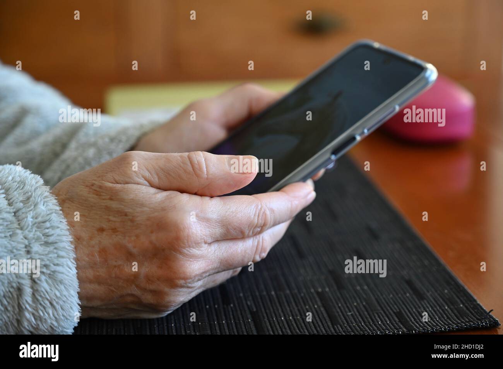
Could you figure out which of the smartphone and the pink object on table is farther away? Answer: pink object on table
